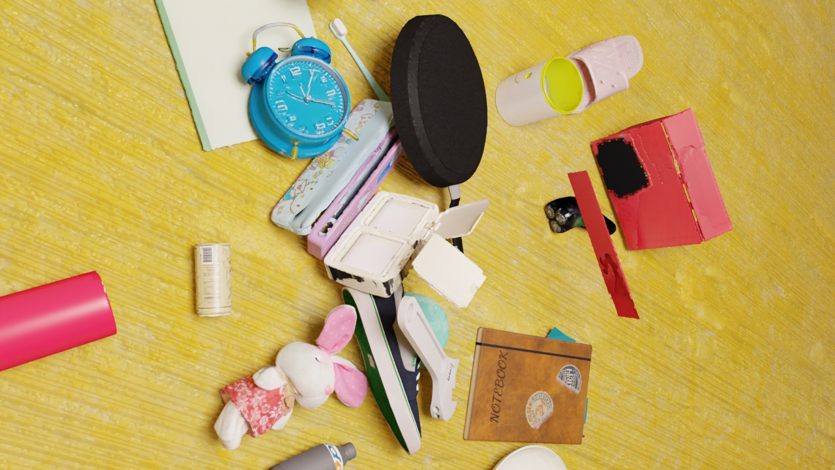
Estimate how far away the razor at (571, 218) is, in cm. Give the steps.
Edge pixels: (549, 224), (615, 225)
Physical span across the line of sight ≈ 11.0 cm
Apparent span = sqrt((615 - 549)^2 + (225 - 224)^2) = 66 px
Focal length ≈ 600 px
Distance = focal length * physical span / apparent span = 600 * 11.0 / 66 = 100.0 cm
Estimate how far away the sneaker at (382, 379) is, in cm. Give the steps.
Edge pixels: (370, 294), (417, 451)
Physical span across the line of sight ≈ 20.7 cm
Apparent span = sqrt((417 - 370)^2 + (451 - 294)^2) = 164 px
Distance = focal length * physical span / apparent span = 600 * 20.7 / 164 = 75.7 cm
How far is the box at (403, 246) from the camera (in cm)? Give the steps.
Edge pixels: (325, 269), (481, 269)
Physical span across the line of sight ≈ 18.5 cm
Apparent span = 481 - 325 = 156 px
Distance = focal length * physical span / apparent span = 600 * 18.5 / 156 = 71.2 cm
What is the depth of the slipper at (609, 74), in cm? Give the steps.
Edge pixels: (634, 37), (573, 112)
Physical span across the line of sight ≈ 16.4 cm
Apparent span = sqrt((634 - 573)^2 + (112 - 37)^2) = 97 px
Distance = focal length * physical span / apparent span = 600 * 16.4 / 97 = 101.4 cm
